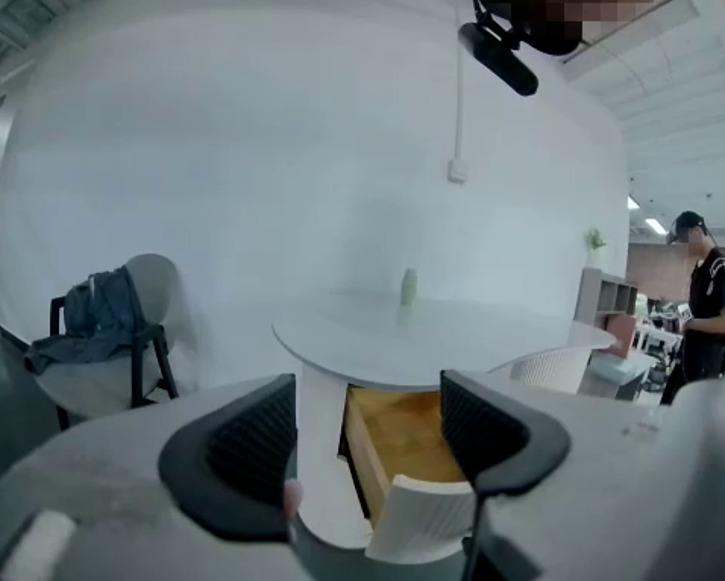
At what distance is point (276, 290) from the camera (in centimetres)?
86.0

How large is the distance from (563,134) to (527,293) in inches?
43.50

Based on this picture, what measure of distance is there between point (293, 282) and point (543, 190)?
4.632ft

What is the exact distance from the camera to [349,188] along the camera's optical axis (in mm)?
831

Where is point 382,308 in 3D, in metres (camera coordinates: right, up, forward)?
(0.065, -0.059, 0.727)

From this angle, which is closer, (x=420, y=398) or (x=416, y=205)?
(x=420, y=398)

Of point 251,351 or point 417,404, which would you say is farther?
point 251,351

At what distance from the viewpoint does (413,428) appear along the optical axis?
1.622ft

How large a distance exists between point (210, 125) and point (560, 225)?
1894 mm

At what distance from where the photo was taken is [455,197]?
36.26 inches

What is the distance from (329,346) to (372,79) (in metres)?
1.069

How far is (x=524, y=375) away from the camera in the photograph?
779mm

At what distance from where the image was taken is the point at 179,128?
0.643 meters

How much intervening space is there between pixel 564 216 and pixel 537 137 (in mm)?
512

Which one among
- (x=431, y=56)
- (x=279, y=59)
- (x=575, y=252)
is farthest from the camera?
(x=575, y=252)

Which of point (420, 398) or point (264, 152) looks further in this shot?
point (264, 152)

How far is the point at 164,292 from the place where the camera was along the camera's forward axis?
708mm

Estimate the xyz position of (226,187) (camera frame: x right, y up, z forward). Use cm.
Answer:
(-52.6, 38.3, 74.3)

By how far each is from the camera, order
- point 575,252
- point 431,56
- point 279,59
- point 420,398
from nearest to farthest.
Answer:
point 420,398, point 279,59, point 431,56, point 575,252

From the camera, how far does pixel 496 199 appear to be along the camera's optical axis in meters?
0.963

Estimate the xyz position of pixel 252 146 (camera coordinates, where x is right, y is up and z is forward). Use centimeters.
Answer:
(-43.3, 54.8, 72.6)

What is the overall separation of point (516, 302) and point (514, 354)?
2.707 ft

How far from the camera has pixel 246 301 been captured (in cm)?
84.7
